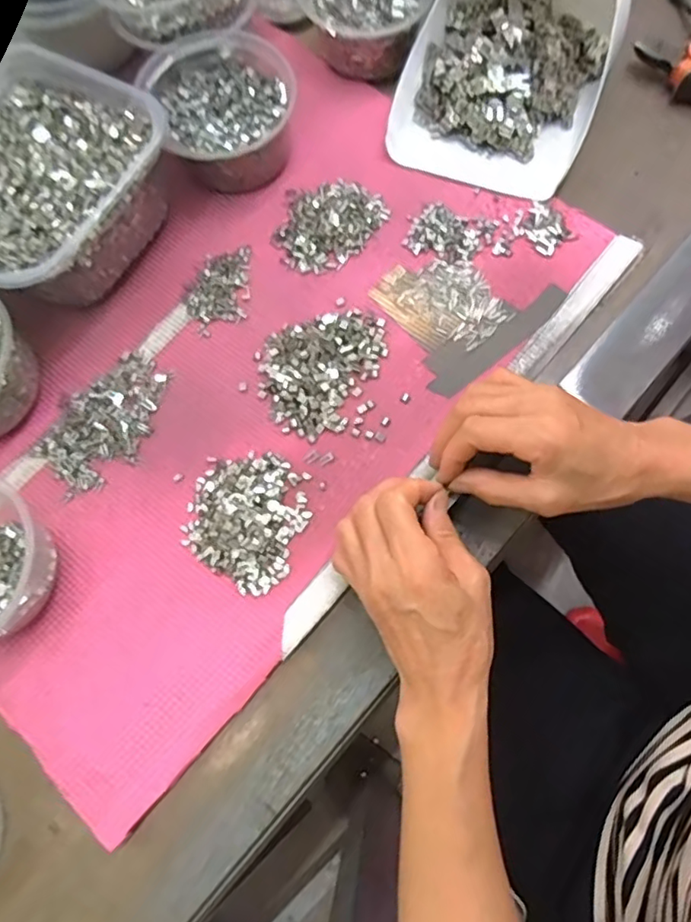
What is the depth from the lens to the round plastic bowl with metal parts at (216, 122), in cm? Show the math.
Edge pixels: (225, 31), (225, 194)
Actual size across the view ≈ 12.7 cm
Size in pixels = 194 − 31 = 163 px
Focal length ≈ 580 px
Distance = focal length × actual size / size in pixels = 580 × 12.7 / 163 = 45.2 cm
